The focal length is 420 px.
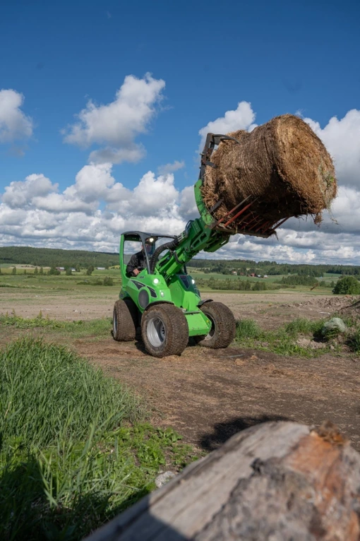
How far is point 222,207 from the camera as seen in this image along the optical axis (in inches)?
295

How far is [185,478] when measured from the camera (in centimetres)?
151

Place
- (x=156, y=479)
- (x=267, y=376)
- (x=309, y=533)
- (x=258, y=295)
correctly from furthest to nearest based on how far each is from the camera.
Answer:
(x=258, y=295) > (x=267, y=376) > (x=156, y=479) > (x=309, y=533)

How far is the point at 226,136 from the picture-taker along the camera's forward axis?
7211 mm

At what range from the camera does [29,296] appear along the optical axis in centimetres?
2714

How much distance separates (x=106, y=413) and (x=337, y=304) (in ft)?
46.2

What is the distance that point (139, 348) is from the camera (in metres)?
9.78

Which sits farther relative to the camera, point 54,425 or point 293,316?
point 293,316

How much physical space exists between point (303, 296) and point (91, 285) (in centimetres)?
2409

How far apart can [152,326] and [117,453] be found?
584 cm

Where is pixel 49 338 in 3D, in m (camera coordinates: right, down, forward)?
(-3.23, 1.69, 10.41)

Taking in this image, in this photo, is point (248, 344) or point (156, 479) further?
point (248, 344)

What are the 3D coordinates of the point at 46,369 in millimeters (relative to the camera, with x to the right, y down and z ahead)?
(-1487, 1095, 4668)

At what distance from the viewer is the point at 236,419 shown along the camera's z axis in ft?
16.4

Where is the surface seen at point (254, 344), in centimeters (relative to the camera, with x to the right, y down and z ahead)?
(181, 179, 1019)

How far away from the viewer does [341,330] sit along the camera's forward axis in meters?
10.1

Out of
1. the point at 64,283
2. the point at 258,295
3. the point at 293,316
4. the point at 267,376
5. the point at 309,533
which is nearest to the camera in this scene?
the point at 309,533

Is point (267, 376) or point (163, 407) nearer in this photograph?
point (163, 407)

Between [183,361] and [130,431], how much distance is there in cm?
419

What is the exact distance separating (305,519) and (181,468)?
2.40 metres

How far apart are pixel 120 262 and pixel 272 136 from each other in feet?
18.9

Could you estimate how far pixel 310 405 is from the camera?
5.73 metres

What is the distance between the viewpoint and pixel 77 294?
31672mm
